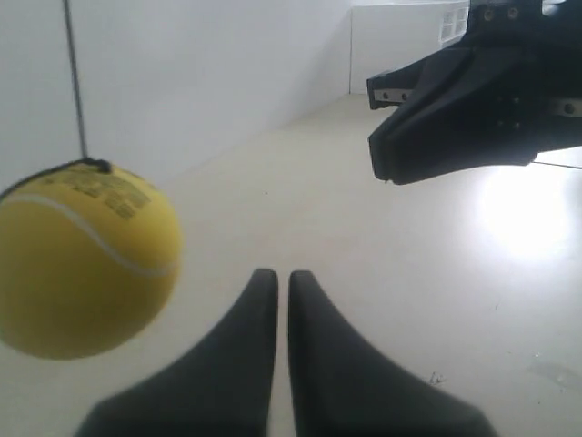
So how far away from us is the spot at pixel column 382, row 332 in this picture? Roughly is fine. Roughly 15 inches from the viewpoint.
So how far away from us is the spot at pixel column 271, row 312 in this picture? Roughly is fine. Roughly 4 inches from the viewpoint.
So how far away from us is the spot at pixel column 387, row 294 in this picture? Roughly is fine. Roughly 17 inches from the viewpoint.
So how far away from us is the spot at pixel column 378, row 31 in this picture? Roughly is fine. Roughly 43 inches from the viewpoint.
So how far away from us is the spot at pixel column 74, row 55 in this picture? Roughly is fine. Roughly 21 inches from the viewpoint.
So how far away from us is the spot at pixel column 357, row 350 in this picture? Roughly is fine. Roughly 3 inches from the viewpoint.
